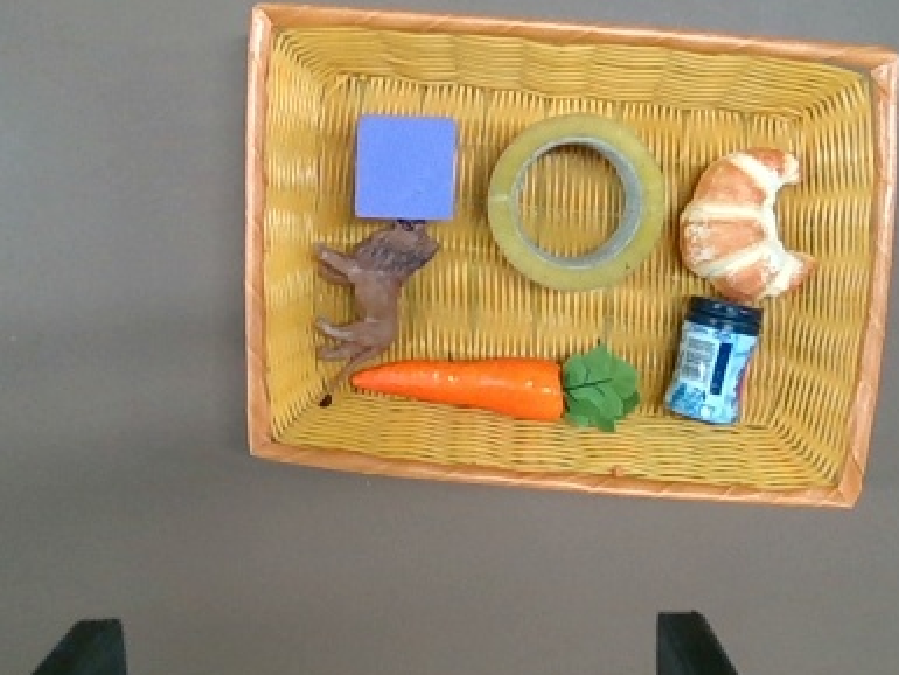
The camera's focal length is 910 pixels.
Compute the displacement from the fingertips to the tape in the end-effector frame. Report lengths in cm.
Approximately 12.0 cm right, 3.7 cm up and 42.3 cm forward.
Determine the axial distance between the fingertips and the purple cube. Report lengths in cm.
About 39.1 cm along the axis.
How far is the purple cube from the tool's pointing line, up or down, in the wrist camera image? Report lengths in cm.
Just 10.2 cm up.
